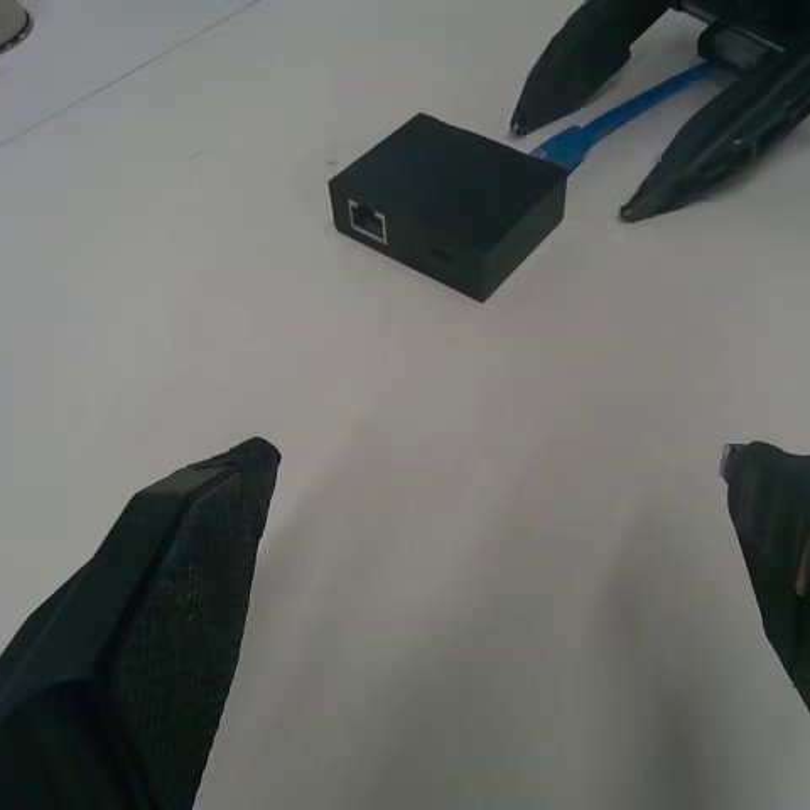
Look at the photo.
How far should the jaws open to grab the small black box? 60 mm
